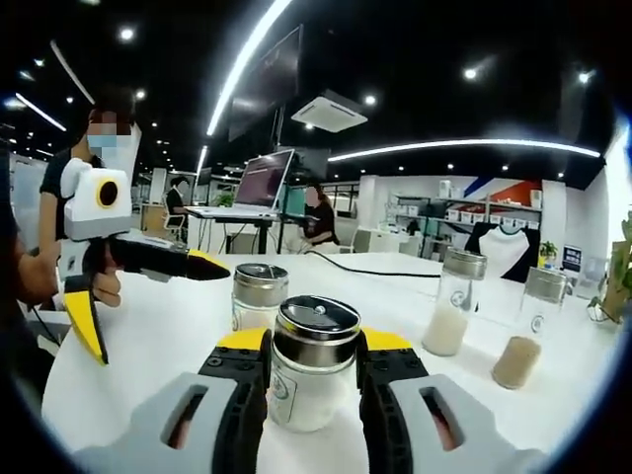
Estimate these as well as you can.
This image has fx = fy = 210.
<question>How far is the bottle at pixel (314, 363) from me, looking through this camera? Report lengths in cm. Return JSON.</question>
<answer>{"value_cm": 9}</answer>
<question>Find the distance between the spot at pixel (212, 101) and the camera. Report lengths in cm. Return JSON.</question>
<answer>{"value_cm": 300}</answer>
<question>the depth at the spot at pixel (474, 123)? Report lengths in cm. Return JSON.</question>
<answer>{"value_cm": 241}</answer>
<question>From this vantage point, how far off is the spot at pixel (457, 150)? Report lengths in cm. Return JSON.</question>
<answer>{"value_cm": 366}</answer>
